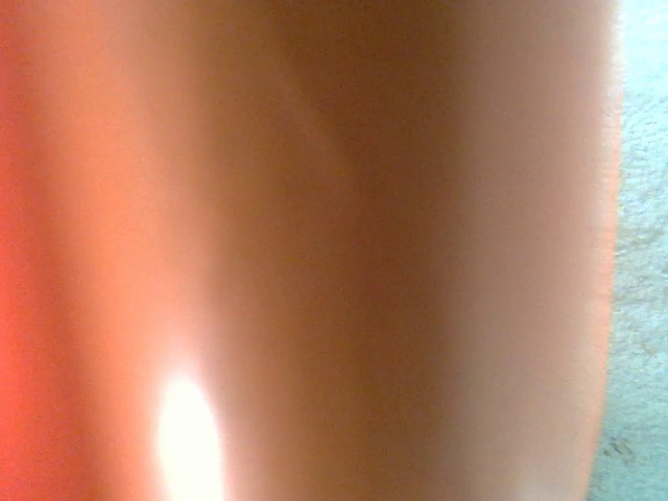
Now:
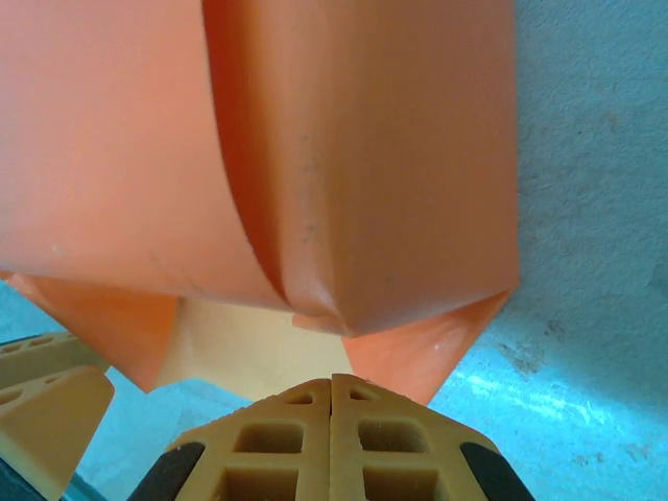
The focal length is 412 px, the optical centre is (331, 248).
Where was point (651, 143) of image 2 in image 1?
out of view
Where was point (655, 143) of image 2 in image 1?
out of view
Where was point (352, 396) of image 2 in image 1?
on the gripper
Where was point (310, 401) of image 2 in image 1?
on the gripper
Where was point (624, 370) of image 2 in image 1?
out of view
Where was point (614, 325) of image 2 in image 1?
out of view
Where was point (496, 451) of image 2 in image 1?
on the gripper
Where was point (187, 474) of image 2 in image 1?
on the gripper
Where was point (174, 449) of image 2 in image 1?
on the gripper
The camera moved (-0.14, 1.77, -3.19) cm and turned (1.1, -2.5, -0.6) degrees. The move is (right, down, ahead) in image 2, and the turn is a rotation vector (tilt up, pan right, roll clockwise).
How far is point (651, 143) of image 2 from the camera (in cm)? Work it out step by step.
In image 1: out of view, so can't triangulate
Depth ≈ 8.4 cm
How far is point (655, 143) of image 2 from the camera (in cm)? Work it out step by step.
In image 1: out of view, so can't triangulate
Depth ≈ 8.4 cm
